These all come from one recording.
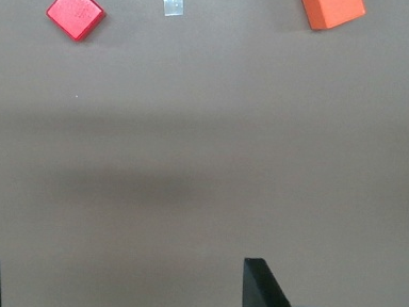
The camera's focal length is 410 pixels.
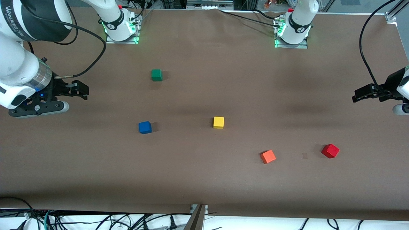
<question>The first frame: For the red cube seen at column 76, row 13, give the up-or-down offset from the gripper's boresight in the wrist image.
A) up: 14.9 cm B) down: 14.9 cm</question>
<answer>A</answer>
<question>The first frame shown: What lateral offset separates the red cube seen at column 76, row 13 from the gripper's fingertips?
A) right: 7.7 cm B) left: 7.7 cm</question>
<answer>B</answer>
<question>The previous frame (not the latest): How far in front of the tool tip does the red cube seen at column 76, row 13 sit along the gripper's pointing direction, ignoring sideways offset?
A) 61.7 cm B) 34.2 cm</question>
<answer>B</answer>
